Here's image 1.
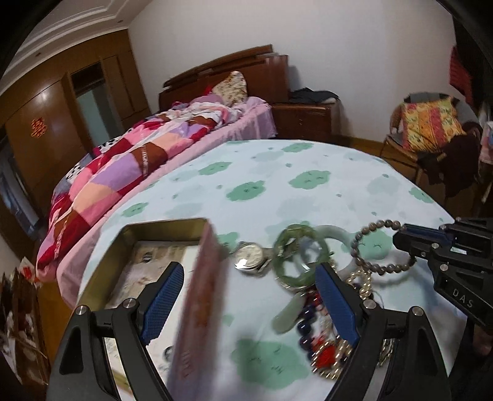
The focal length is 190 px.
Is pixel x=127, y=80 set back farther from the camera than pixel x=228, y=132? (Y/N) Y
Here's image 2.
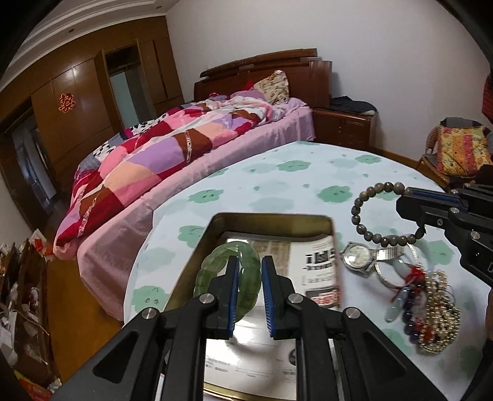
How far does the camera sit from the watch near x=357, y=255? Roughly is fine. About 0.2 meters
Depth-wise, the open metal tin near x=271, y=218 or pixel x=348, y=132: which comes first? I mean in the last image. The open metal tin near x=271, y=218
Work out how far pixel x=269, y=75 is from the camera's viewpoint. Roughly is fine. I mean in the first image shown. About 1.4 meters
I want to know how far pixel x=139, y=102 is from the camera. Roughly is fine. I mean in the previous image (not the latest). About 2.6 meters
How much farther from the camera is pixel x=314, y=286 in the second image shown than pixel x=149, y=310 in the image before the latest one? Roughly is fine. 0.1 meters
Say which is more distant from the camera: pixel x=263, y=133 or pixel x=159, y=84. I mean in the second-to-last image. Pixel x=159, y=84
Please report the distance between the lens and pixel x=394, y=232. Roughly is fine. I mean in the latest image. About 0.2 meters
